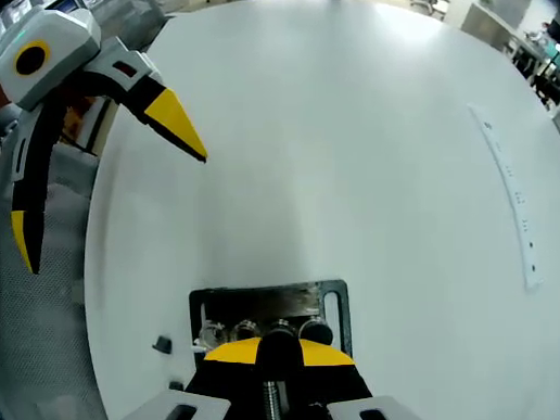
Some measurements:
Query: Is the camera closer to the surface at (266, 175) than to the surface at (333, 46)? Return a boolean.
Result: True
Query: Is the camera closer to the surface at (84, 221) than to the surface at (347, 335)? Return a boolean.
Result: False
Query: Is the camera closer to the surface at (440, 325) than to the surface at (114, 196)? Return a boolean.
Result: True
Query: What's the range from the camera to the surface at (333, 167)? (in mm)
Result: ~226 millimetres.
